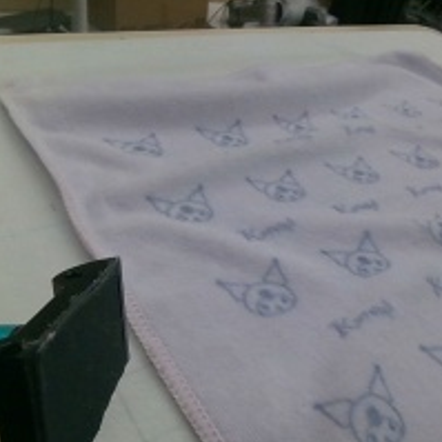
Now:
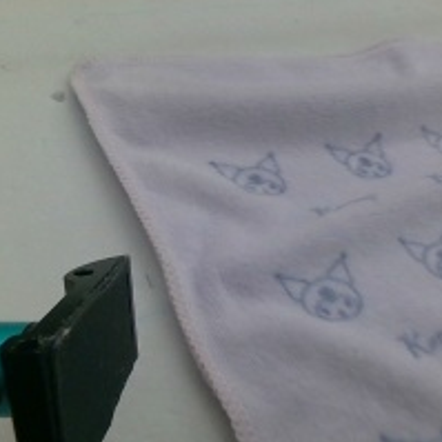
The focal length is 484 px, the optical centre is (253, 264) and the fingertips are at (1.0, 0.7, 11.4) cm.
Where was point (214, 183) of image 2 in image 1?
[106, 150]
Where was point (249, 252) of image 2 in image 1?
[128, 184]
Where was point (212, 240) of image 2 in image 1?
[101, 180]
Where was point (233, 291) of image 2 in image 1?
[114, 207]
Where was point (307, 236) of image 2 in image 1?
[173, 176]
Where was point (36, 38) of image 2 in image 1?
out of view
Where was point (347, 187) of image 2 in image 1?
[210, 151]
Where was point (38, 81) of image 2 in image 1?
out of view
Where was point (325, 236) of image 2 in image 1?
[187, 176]
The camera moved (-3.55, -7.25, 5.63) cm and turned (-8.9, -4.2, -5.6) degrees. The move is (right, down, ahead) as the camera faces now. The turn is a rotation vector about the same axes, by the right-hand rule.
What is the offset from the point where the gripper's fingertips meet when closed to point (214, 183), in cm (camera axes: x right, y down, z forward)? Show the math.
Match in image 1: (106, 150)
Lens distortion: small
With the camera's turn undone = (106, 150) rotated by (8.9, 4.2, 5.6) degrees = (153, 57)
Disparity in y = 57 - 183 = -126 px
Pixels from centre = 57 - 264 = -207 px
Depth = (focal length * move down - pixels from centre * move ahead) / disparity = (484 * (-7.25) - (-207) * 5.63) / (-126) = (-3509 - (-1165.41)) / (-126) = -2343.59 / (-126) = 18.6 cm
Right of the camera = (x - centre x) * depth / focal length = (214 - 253) * 18.6 / 484 = -1.5 cm
Down from the camera = (y - centre y) * depth / focal length = (183 - 264) * 18.6 / 484 = -3.1 cm
Offset = (right, down, depth) - fingertips = (-1.5, -3.1, 18.6) - (1.0, 0.7, 11.4) = (-2.5, -3.8, 7.2) cm
Between the fingers? no
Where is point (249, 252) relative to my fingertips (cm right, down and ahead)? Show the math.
Match in image 1: (128, 184)
Lens distortion: small
With the camera's turn undone = (128, 184) rotated by (8.9, 4.2, 5.6) degrees = (173, 95)
Disparity in y = 95 - 252 = -157 px
Pixels from centre = 95 - 264 = -169 px
Depth = (focal length * move down - pixels from centre * move ahead) / disparity = (484 * (-7.25) - (-169) * 5.63) / (-157) = (-3509 - (-951.47)) / (-157) = -2557.53 / (-157) = 16.3 cm
Right of the camera = (x - centre x) * depth / focal length = (249 - 253) * 16.3 / 484 = -0.1 cm
Down from the camera = (y - centre y) * depth / focal length = (252 - 264) * 16.3 / 484 = -0.4 cm
Offset = (right, down, depth) - fingertips = (-0.1, -0.4, 16.3) - (1.0, 0.7, 11.4) = (-1.1, -1.1, 4.9) cm
Between the fingers? no
